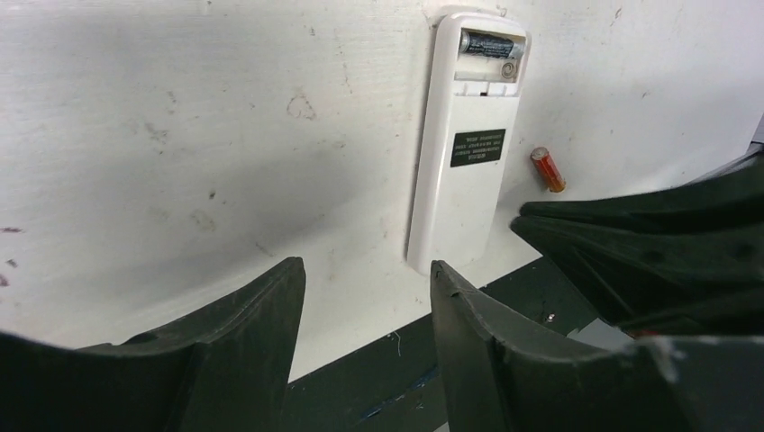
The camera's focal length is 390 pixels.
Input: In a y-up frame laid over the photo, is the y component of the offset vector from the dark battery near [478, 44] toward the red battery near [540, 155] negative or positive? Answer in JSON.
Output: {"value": "negative"}
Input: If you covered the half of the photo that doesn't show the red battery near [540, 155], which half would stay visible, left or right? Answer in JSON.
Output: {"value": "right"}
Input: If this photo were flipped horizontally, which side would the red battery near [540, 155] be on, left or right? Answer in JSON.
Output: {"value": "left"}
